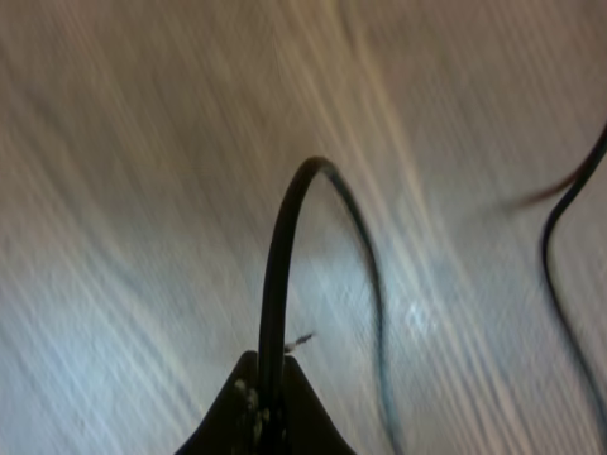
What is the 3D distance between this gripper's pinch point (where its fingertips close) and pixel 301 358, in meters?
0.142

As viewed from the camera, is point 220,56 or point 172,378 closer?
point 220,56

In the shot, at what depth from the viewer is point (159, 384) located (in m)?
0.230

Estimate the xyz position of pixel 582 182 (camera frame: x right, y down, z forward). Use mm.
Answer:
(145, -23, 224)

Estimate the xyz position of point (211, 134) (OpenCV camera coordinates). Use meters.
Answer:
(-0.048, -0.049, 0.212)

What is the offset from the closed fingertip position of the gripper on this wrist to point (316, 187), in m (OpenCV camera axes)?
(0.015, -0.055, 0.124)

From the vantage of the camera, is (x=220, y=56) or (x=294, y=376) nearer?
(x=294, y=376)

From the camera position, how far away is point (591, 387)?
24.0 cm

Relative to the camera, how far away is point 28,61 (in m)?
0.203

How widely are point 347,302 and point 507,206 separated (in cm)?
9.9

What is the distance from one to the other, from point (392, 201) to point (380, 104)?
0.166 ft

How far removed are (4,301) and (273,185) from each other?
16.7cm

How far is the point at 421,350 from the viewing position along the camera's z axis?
23.3 cm

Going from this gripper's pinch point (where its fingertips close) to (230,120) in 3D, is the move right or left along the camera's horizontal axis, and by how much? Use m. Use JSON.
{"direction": "left", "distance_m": 0.030}

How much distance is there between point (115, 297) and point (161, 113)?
104mm

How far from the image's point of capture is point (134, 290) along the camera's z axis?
22.2 cm

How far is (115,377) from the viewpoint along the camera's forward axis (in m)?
0.228

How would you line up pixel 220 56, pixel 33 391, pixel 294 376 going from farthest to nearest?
pixel 33 391, pixel 220 56, pixel 294 376

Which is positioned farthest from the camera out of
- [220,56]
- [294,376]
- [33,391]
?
[33,391]

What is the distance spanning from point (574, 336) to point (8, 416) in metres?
0.329

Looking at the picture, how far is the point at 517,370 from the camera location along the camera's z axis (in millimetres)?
237

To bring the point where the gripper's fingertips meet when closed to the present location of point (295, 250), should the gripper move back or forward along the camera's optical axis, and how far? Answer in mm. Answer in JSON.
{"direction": "forward", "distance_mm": 127}

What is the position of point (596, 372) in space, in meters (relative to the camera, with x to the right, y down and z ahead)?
(0.163, 0.081, 0.239)

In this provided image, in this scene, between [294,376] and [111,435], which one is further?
[111,435]

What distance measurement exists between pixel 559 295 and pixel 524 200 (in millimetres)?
57

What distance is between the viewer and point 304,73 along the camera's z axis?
21.0 cm

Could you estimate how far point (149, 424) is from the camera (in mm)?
233
